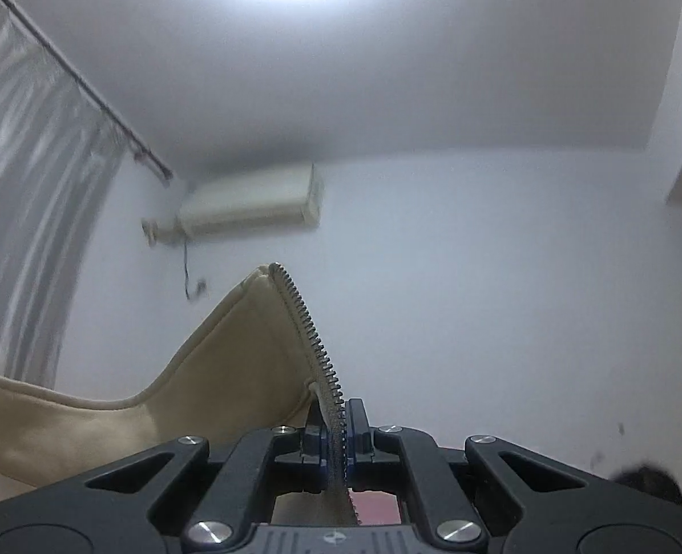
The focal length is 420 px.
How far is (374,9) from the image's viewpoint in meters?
1.408

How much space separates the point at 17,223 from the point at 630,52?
2573 millimetres

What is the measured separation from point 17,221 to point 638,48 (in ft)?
8.549

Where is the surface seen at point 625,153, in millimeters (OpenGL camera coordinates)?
(1417, 647, -1750)

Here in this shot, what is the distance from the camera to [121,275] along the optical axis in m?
1.963

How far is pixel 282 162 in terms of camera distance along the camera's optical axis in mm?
2259

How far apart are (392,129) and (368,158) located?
24.4 cm

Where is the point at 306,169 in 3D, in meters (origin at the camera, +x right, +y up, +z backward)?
(-0.173, 0.539, -2.114)

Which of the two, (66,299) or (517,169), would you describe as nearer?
(66,299)

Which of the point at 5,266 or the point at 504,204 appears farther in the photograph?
the point at 504,204

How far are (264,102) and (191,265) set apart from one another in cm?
93.0

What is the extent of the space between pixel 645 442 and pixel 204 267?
217.5cm

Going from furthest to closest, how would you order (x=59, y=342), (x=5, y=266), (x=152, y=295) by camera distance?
(x=152, y=295), (x=59, y=342), (x=5, y=266)

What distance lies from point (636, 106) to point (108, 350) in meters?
2.704

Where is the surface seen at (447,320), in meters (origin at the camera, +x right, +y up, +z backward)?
(0.424, -0.169, -1.671)

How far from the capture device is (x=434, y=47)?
1523 mm

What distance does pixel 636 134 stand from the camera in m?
1.646

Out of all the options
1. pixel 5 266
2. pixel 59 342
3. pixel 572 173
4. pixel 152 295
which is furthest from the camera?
pixel 152 295

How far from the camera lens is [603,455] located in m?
1.245

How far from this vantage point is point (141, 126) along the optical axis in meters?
2.053

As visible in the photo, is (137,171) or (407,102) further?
(137,171)

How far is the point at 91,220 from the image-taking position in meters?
1.809

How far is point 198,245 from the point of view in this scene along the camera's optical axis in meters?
2.251
